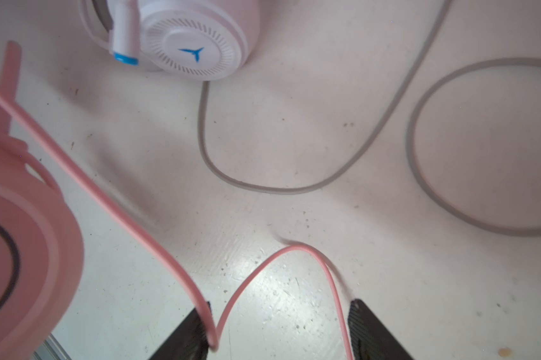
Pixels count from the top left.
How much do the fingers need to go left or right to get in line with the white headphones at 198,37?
left by 5.4 cm
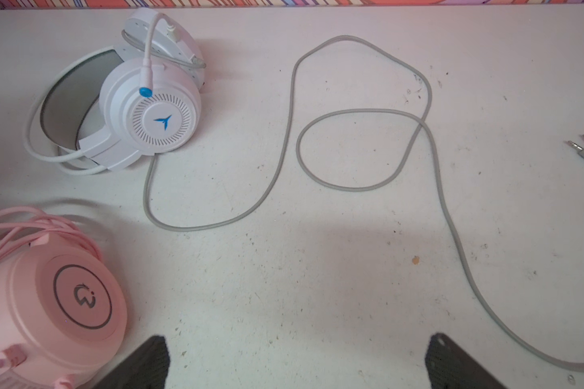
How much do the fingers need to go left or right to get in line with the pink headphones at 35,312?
left by 17.6 cm
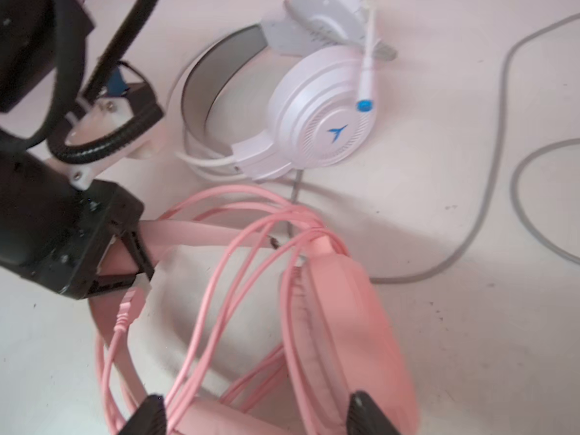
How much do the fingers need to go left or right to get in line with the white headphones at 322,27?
right by 6.0 cm
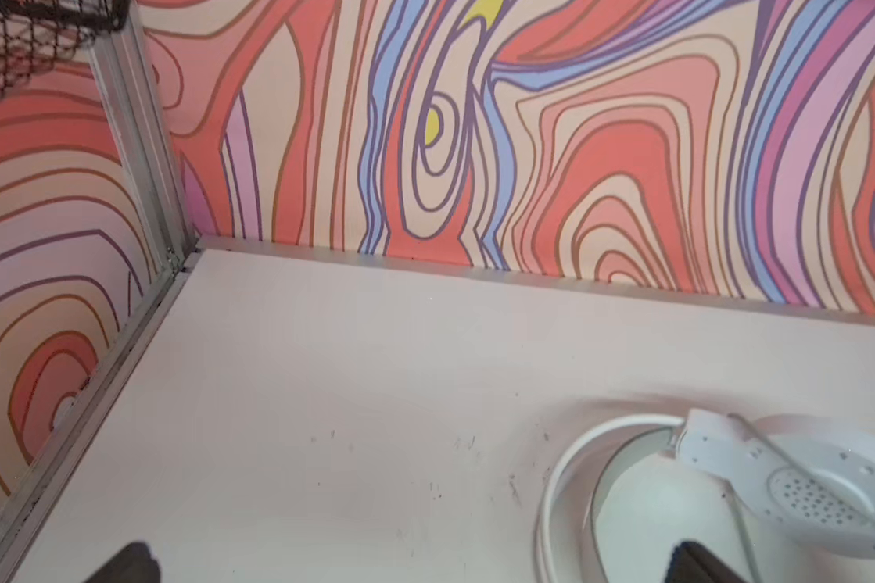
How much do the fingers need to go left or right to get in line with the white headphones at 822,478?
right by 25.2 cm
